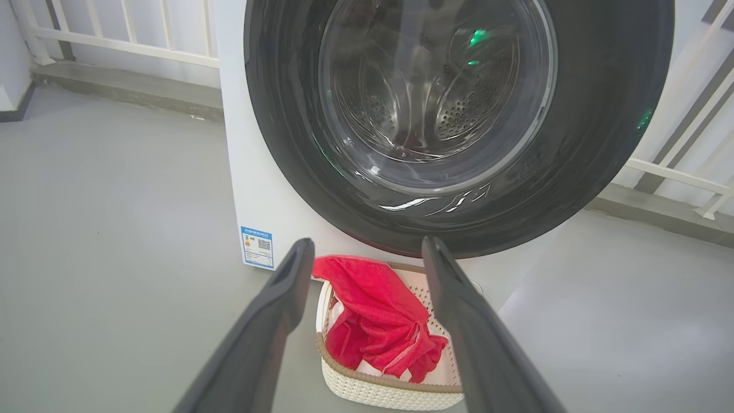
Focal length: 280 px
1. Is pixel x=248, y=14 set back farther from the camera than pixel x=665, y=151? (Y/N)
N
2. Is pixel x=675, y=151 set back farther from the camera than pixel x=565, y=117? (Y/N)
Y
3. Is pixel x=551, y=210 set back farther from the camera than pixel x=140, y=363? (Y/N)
N
